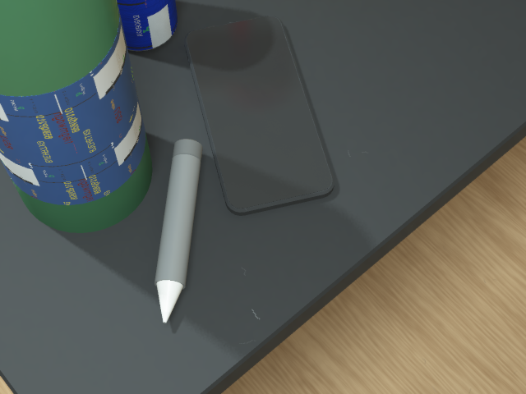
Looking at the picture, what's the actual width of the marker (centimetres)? about 1.8 cm
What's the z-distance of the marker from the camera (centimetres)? about 52.4 cm
